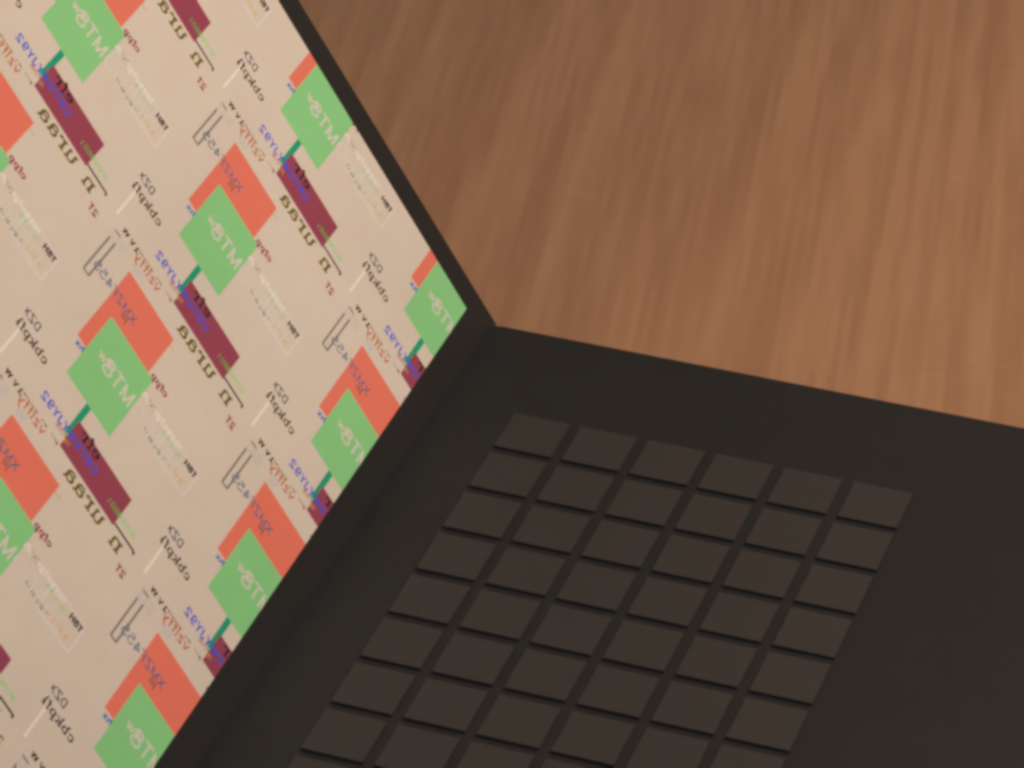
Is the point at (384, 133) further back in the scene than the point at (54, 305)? yep
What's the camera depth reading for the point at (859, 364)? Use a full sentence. Looking through the camera, the point at (859, 364) is about 110.1cm away.
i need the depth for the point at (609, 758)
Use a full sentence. From the lens, the point at (609, 758) is about 94.1cm away.
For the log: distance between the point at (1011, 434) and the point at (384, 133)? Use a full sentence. The distance separating the point at (1011, 434) and the point at (384, 133) is roughly 25.0cm.
